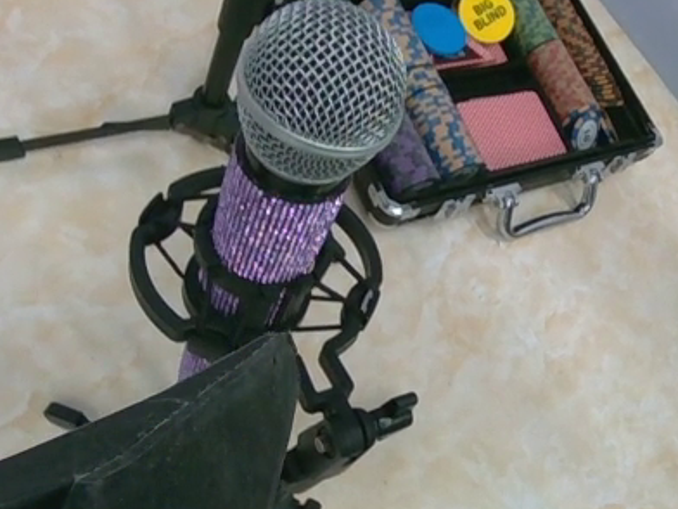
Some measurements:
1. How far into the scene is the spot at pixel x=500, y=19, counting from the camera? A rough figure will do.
63 cm.
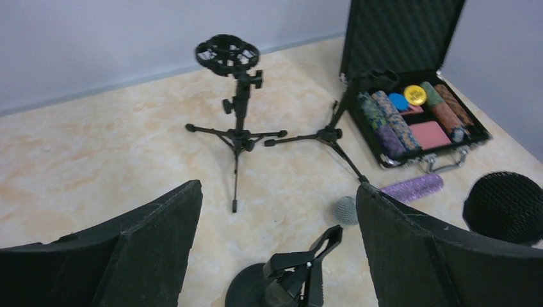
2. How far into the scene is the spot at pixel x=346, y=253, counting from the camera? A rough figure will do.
46 cm.
